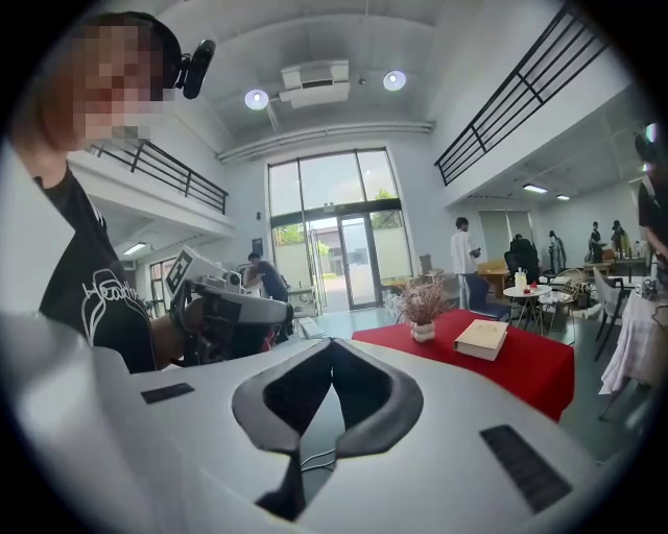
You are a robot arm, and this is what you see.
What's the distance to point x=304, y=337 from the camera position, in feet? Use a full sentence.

In this image, the depth of point x=304, y=337 is roughly 8.5 ft.

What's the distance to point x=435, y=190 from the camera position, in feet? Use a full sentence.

In this image, the depth of point x=435, y=190 is roughly 11.6 ft.

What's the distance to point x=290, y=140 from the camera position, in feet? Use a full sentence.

In this image, the depth of point x=290, y=140 is roughly 11.3 ft.

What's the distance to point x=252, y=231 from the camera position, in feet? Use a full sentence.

In this image, the depth of point x=252, y=231 is roughly 12.4 ft.

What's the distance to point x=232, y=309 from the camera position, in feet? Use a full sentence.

In this image, the depth of point x=232, y=309 is roughly 0.5 ft.

